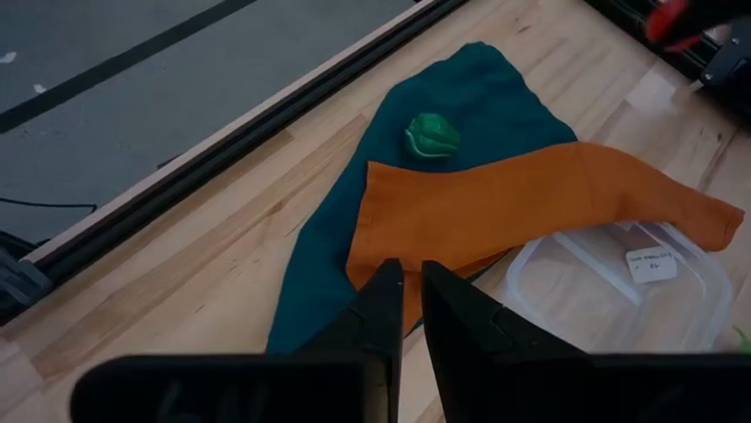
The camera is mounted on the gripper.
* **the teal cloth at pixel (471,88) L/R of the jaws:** right
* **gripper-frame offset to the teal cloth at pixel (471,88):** right 0.103 m, up 0.042 m and forward 0.394 m
